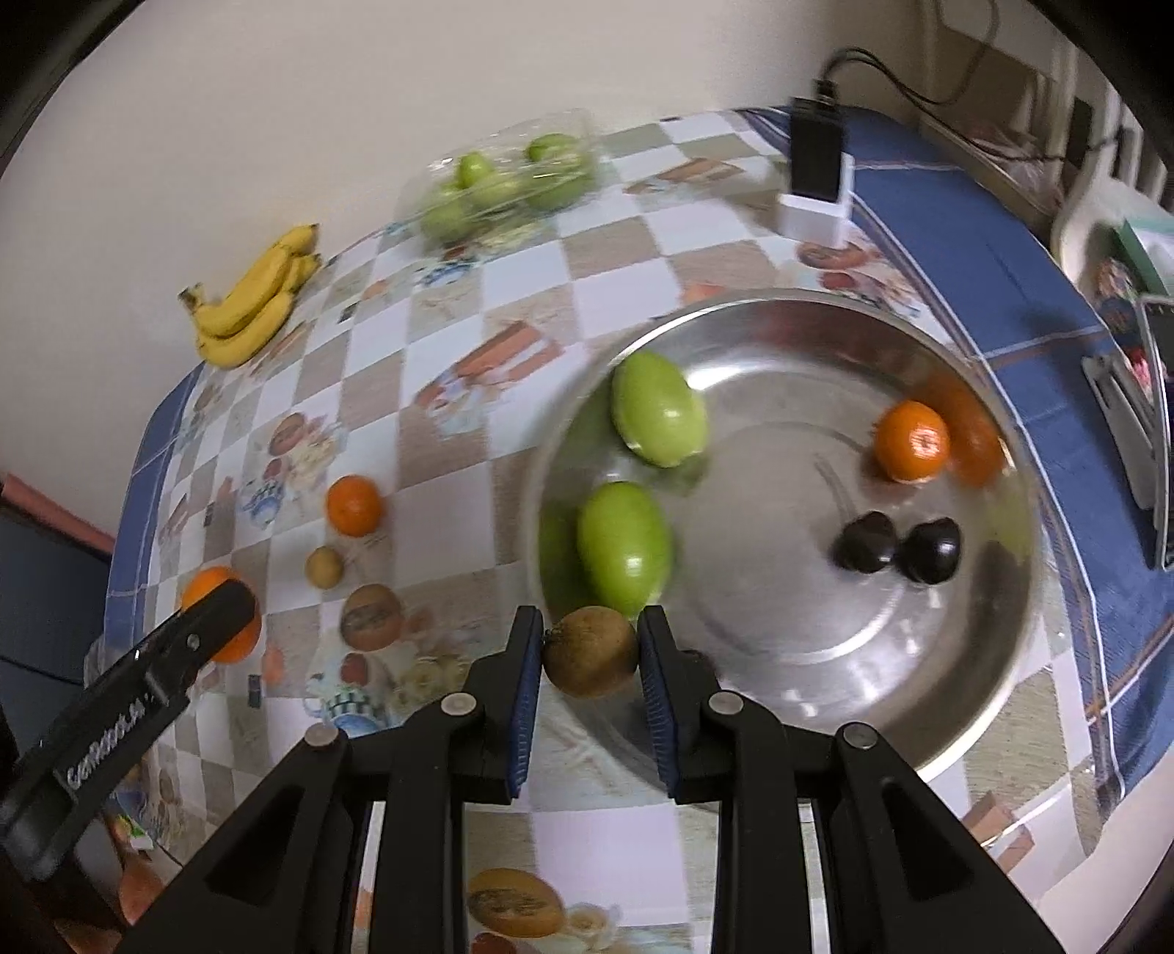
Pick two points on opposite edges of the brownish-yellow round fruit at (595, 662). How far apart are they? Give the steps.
Real size ≈ 2.3 cm
Endpoints: (570, 613), (610, 691)
Size in pixels = √((610 - 570)² + (691 - 613)²) = 88 px
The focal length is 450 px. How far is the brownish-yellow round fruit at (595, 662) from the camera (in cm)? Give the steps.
Distance = focal length × real size / size in pixels = 450 × 2.3 / 88 = 11.8 cm
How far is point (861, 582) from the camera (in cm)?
16.9
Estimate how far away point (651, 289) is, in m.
0.26
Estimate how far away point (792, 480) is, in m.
0.19
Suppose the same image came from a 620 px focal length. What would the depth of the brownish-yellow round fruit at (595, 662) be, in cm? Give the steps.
Distance = focal length × real size / size in pixels = 620 × 2.3 / 88 = 16.2 cm
